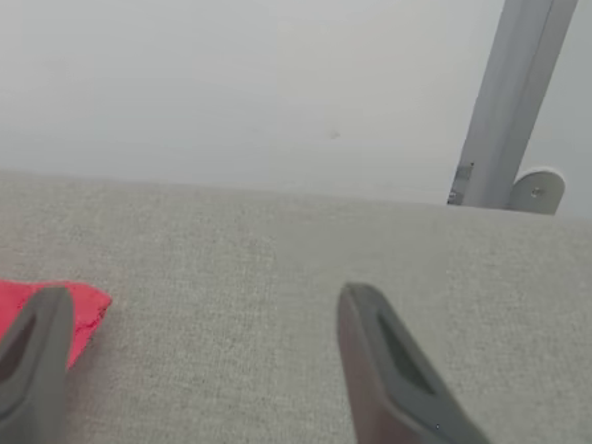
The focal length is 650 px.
Operator: What's the distance from my viewpoint to the surface at [15, 432] in mm?
Robot: About 76 mm
Operator: What's the distance from my viewpoint to the surface at [311, 4] in mm?
Robot: About 479 mm
Operator: Taking depth into account, what's the distance between the surface at [52, 351] and the surface at [15, 432] in mm?
Robot: About 14 mm
Operator: Give the depth of the surface at [209, 385] relative to the camera. [mm]
Robot: About 268 mm
Operator: How far does the camera sit from the surface at [526, 285] in mm?
Robot: About 354 mm
